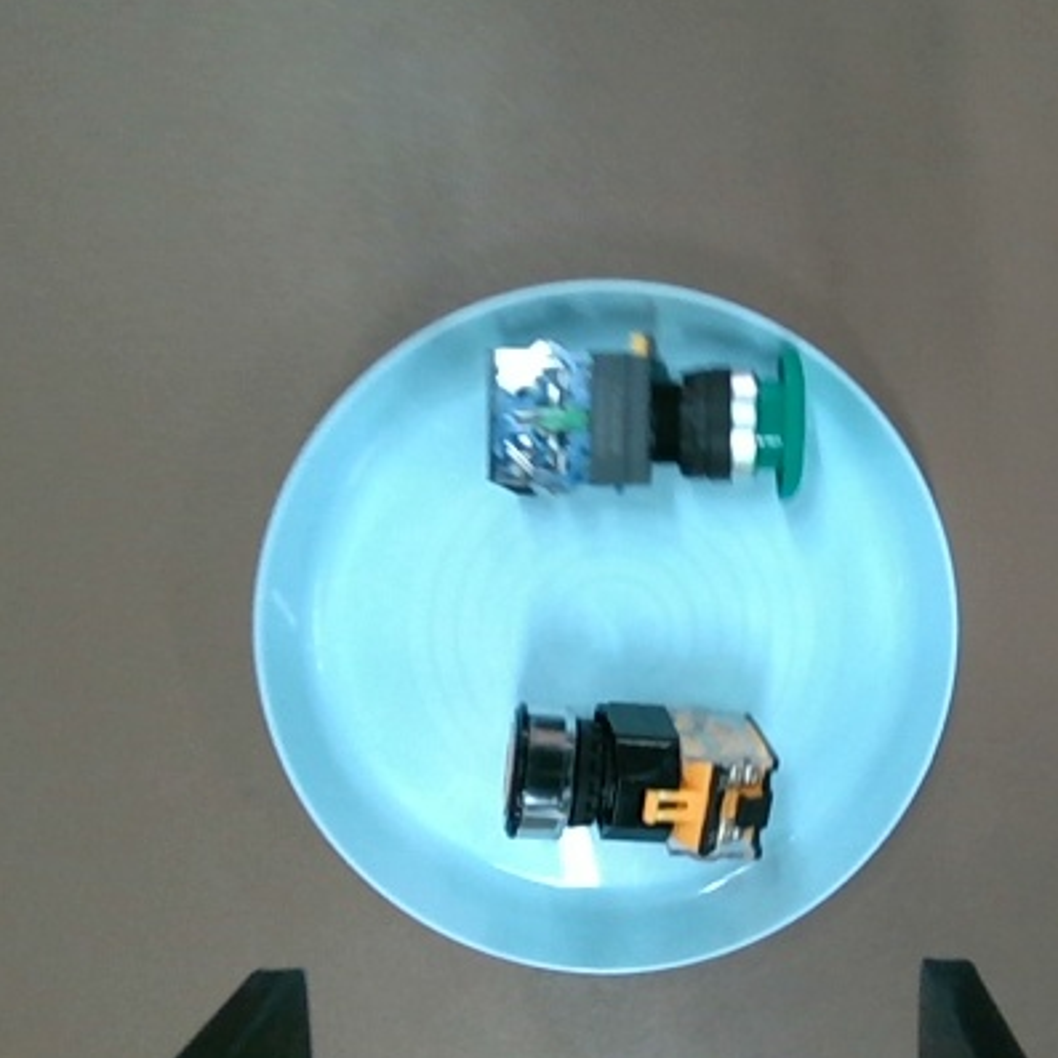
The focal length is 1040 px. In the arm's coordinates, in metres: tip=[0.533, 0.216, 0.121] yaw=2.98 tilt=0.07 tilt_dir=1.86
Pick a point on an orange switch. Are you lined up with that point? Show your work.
Orange switch: pixel (638, 776)
Where the gripper would land: (631, 791)
Offset right in the picture: about 0.002 m
Offset up in the picture: about 0.003 m
Picture right, in the arm's axes = (cos(yaw), sin(yaw)) = (cos(2.98), sin(2.98)) = (-0.987, 0.161)
Picture up, in the arm's axes = (-sin(yaw), cos(yaw)) = (-0.161, -0.987)
Move = offset right * picture right + offset up * picture up = 0.002 * (-0.987, 0.161) + 0.003 * (-0.161, -0.987) = (-0.002, -0.003) m
Goal = tip + move = (0.533, 0.216) + (-0.002, -0.003) = (0.531, 0.213) m
Distance to move = sqrt((-0.002)^2 + (-0.003)^2) = 0.004 m
Lined up (within 0.02 m)? 0.004 < 0.02, so yes
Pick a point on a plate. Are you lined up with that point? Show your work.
Plate: pixel (867, 643)
Where the gripper would land: (631, 791)
Offset right in the picture: about 0.066 m
Offset up in the picture: about 0.028 m
Picture right, in the arm's axes = (cos(yaw), sin(yaw)) = (cos(2.98), sin(2.98)) = (-0.987, 0.161)
Picture up, in the arm's axes = (-sin(yaw), cos(yaw)) = (-0.161, -0.987)
Move = offset right * picture right + offset up * picture up = 0.066 * (-0.987, 0.161) + 0.028 * (-0.161, -0.987) = (-0.070, -0.017) m
Goal = tip + move = (0.533, 0.216) + (-0.070, -0.017) = (0.463, 0.199) m
Distance to move = sqrt((-0.070)^2 + (-0.017)^2) = 0.072 m
Lined up (within 0.02 m)? 0.072 >= 0.02, so no
